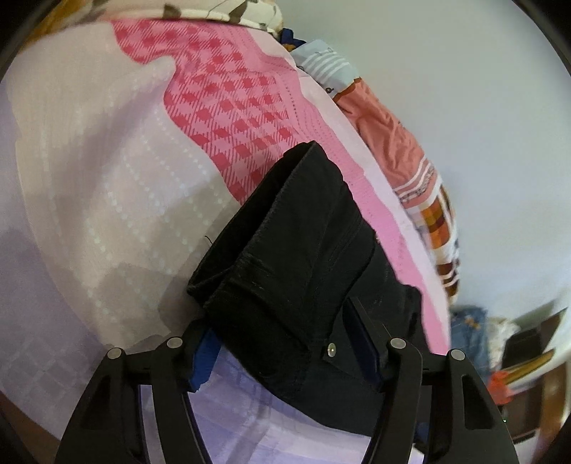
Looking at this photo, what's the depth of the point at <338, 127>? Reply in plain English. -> Roughly 38.8 cm from the viewpoint.
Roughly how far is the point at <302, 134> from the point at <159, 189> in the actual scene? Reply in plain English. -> Roughly 22.2 cm in a straight line.
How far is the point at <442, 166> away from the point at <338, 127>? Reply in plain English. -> My estimate is 44.1 cm.
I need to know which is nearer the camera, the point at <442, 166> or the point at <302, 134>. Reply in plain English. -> The point at <302, 134>, I think.
